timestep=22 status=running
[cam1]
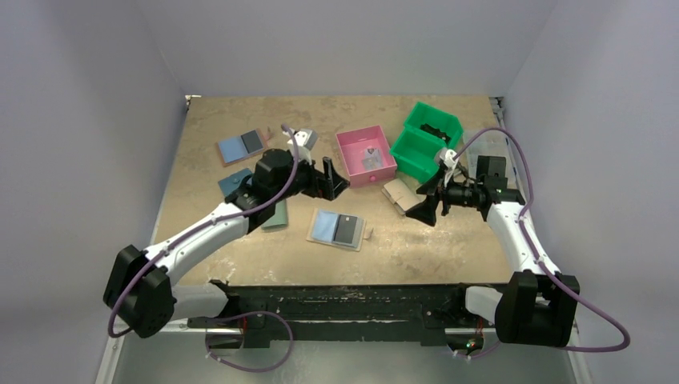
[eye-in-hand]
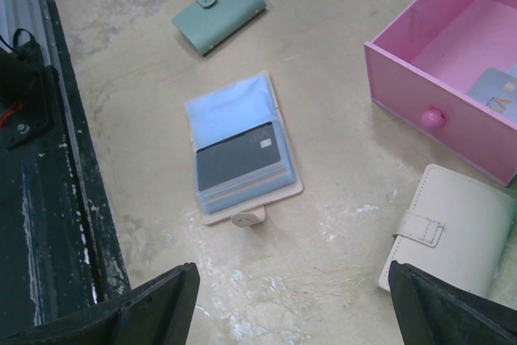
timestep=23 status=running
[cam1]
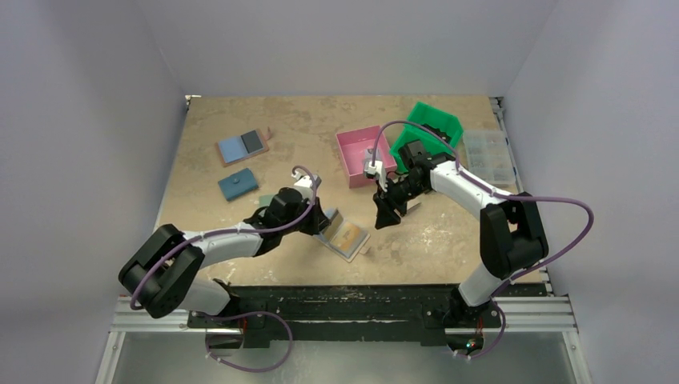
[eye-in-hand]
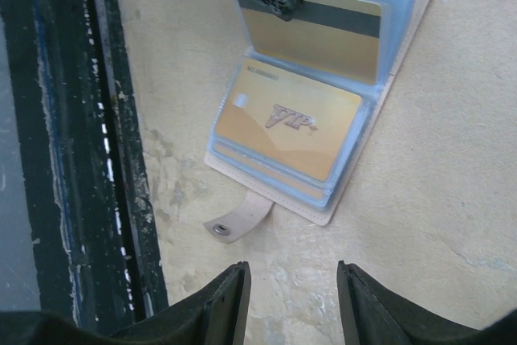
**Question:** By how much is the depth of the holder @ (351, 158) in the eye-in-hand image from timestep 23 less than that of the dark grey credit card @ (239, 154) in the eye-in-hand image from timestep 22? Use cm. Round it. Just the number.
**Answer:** 12

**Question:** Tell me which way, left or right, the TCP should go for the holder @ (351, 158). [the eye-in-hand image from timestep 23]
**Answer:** right

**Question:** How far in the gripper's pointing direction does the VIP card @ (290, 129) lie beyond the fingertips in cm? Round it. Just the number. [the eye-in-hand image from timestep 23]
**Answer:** 10

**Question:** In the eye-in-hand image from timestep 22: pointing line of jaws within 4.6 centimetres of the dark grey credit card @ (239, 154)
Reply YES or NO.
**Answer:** NO.

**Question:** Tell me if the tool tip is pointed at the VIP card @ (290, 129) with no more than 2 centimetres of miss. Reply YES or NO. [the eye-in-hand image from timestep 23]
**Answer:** YES.

